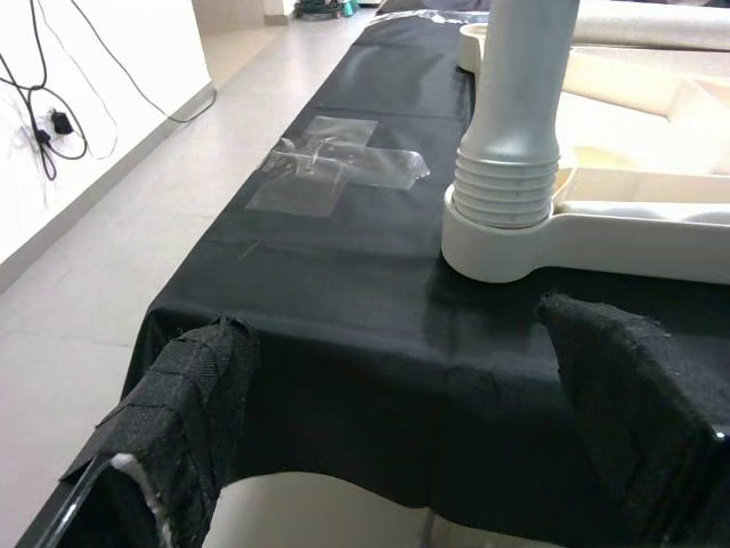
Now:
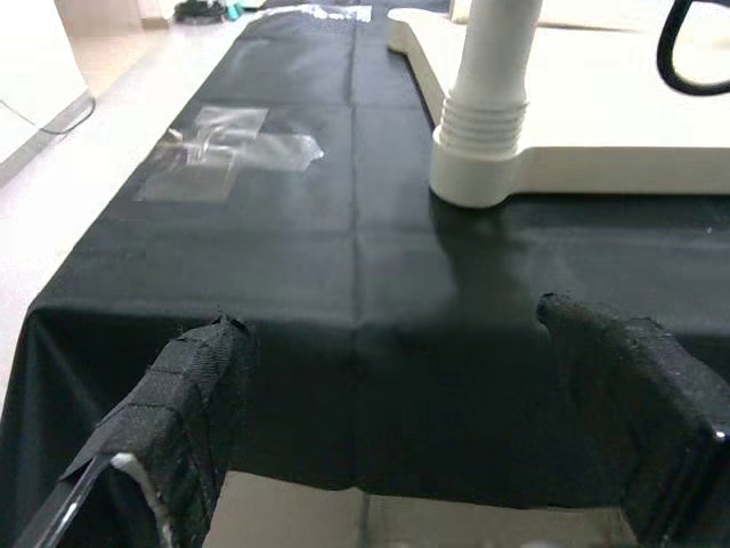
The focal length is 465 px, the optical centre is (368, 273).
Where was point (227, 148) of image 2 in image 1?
[335, 161]
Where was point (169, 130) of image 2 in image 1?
[282, 139]
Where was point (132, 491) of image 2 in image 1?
on the gripper
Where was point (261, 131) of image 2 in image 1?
[369, 145]
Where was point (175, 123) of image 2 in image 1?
[288, 132]
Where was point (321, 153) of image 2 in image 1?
[427, 171]
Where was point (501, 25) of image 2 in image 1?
moved
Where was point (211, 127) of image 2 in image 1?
[321, 137]
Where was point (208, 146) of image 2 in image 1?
[317, 157]
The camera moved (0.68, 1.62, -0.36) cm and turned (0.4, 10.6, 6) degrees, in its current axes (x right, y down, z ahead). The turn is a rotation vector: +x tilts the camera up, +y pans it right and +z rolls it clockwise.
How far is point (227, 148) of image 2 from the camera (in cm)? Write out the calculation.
In image 1: (335, 161)
Lens distortion: small
Without the rotation = (335, 161) rotated by (-0.4, -10.6, -6) degrees = (235, 170)
Parallax in y = 170 - 148 = 22 px
Pixels from centre = 170 - 273 = -103 px
Depth = (focal length × move down - pixels from centre × move ahead) / parallax = (465 × 1.62 - (-103) × (-0.36)) / 22 = (753.3 - 37.08) / 22 = 716.22 / 22 = 32.6 cm
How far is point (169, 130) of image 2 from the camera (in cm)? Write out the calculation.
In image 1: (282, 139)
Lens distortion: small
Without the rotation = (282, 139) rotated by (-0.4, -10.6, -6) degrees = (175, 150)
Parallax in y = 150 - 130 = 20 px
Pixels from centre = 150 - 273 = -123 px
Depth = (focal length × move down - pixels from centre × move ahead) / parallax = (465 × 1.62 - (-123) × (-0.36)) / 20 = (753.3 - 44.28) / 20 = 709.02 / 20 = 35.5 cm
